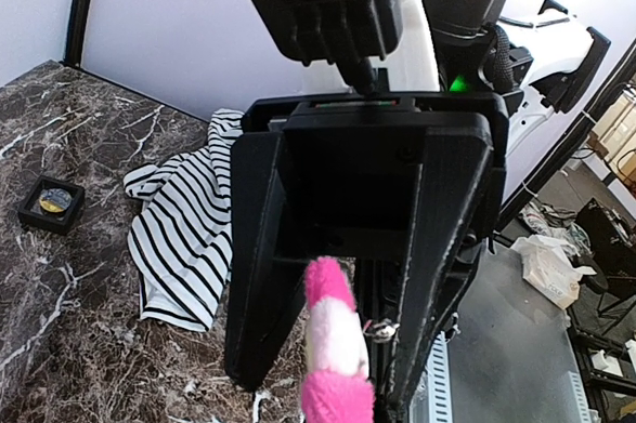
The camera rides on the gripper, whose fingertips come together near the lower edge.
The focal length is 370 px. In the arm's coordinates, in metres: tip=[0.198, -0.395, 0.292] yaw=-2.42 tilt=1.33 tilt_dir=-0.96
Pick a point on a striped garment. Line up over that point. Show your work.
Striped garment: pixel (180, 236)
Going straight down, the gripper lands at: (340, 417)
Offset right in the picture ≈ -0.097 m
Offset up in the picture ≈ 0.277 m
Picture right, in the arm's axes = (cos(yaw), sin(yaw)) = (cos(-2.42), sin(-2.42)) = (-0.751, -0.661)
Picture up, in the arm's axes = (-sin(yaw), cos(yaw)) = (0.661, -0.751)
Move = offset right × picture right + offset up × picture up = -0.097 × (-0.751, -0.661) + 0.277 × (0.661, -0.751) = (0.256, -0.144) m
Target = tip + move = (0.198, -0.395) + (0.256, -0.144) = (0.454, -0.539) m
Length of the move = √(0.256² + (-0.144)²) = 0.294 m
Lined up before the move (within 0.02 m)? 0.294 ≥ 0.02, so no
